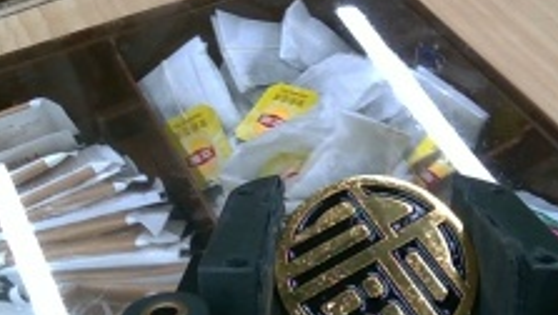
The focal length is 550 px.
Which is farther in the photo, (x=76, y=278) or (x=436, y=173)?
(x=436, y=173)

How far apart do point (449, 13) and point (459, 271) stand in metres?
0.287

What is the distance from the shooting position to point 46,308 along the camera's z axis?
0.542 ft

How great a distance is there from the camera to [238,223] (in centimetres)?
8.6

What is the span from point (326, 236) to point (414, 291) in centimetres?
1.7

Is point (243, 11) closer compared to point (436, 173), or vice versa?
point (436, 173)

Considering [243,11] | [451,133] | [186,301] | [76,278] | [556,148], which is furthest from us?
[243,11]

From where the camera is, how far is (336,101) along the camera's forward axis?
216 millimetres

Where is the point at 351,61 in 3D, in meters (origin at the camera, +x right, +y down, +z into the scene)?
(0.032, -0.042, 0.238)

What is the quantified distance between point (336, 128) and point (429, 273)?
125 millimetres

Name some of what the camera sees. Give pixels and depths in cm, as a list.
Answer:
- round black-and-gold knob (374, 271): 8.9 cm

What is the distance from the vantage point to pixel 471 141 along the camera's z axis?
0.750ft

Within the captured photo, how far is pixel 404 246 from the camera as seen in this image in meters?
0.090

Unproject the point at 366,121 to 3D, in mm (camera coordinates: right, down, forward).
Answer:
(34, -14, 208)

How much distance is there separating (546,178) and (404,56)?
87mm

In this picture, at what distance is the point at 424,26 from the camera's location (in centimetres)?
24.1

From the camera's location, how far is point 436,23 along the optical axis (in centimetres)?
23.6

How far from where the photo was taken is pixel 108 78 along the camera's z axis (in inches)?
9.62
